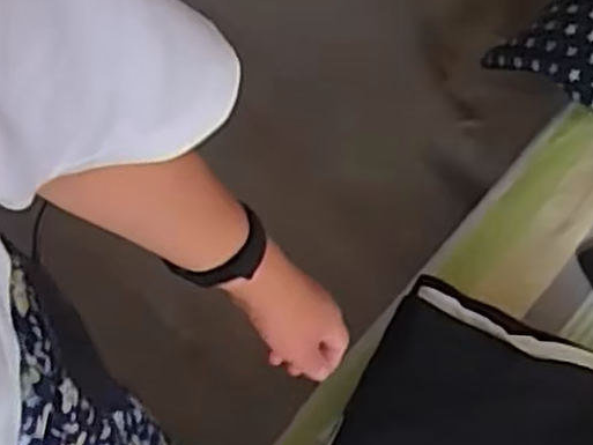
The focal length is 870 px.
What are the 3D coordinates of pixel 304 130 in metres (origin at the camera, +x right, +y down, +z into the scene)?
(0.014, -0.156, 1.466)

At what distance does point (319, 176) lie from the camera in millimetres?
1471

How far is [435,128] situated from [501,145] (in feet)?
0.38

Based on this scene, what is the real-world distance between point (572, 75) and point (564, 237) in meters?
0.20

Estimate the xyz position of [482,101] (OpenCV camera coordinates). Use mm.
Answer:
(310, -203, 1425)

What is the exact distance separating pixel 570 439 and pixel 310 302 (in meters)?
0.28

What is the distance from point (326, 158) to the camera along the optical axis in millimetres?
1471

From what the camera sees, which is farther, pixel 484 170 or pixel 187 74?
pixel 484 170

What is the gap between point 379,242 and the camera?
4.794 feet

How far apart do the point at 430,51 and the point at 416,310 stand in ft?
2.60

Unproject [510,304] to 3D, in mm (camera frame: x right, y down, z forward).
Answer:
(244, 94, 972)

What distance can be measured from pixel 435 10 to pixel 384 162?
28.8cm

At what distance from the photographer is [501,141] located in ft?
4.72

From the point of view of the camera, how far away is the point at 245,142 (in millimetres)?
1454

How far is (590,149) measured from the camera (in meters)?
1.02

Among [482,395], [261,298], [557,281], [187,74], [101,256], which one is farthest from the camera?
[101,256]

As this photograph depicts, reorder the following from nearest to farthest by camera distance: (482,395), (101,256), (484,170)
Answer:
(482,395)
(101,256)
(484,170)

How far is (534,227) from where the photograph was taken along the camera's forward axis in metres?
0.99

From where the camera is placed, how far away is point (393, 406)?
793mm

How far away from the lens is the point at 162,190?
0.50m

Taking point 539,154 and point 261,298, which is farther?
point 539,154

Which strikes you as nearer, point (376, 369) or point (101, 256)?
point (376, 369)

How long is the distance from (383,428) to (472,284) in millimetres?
254
